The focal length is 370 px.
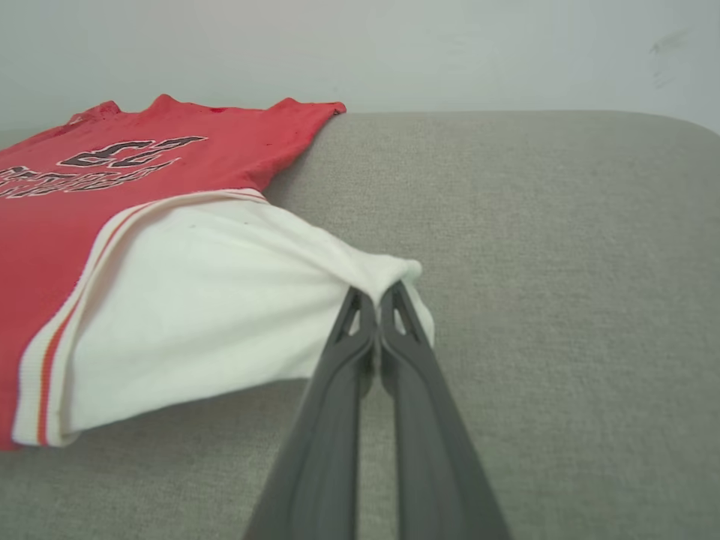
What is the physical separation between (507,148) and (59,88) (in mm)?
719

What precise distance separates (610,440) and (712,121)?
589 millimetres

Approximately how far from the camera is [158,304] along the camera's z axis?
0.524 feet

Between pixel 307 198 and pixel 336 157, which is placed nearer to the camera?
pixel 307 198

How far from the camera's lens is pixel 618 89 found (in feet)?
1.553

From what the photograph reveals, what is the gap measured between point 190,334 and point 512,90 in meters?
0.528

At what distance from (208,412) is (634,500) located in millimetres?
183

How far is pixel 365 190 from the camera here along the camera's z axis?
27.2 centimetres

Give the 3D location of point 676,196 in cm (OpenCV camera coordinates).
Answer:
(23.0, -5.4, 25.0)

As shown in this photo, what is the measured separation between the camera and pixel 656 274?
20.3 cm

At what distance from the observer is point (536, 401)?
162 mm

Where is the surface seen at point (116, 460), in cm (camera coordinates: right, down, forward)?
(-10.8, 8.5, 16.4)

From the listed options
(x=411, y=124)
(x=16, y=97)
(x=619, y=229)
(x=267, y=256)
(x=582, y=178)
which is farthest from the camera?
(x=16, y=97)

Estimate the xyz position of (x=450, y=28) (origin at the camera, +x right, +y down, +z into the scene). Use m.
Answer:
(0.116, -0.310, 0.457)

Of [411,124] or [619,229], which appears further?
[411,124]

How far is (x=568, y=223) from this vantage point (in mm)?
234

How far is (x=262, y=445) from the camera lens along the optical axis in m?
0.162

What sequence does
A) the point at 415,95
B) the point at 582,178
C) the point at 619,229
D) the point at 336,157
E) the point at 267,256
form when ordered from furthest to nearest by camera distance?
the point at 415,95 > the point at 336,157 > the point at 582,178 > the point at 619,229 > the point at 267,256

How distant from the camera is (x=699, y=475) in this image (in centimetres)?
13.7

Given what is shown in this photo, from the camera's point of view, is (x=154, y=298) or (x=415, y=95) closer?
(x=154, y=298)

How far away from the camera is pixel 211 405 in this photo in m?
0.175

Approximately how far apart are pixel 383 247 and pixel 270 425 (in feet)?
0.389

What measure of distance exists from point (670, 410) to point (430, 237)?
5.80 inches
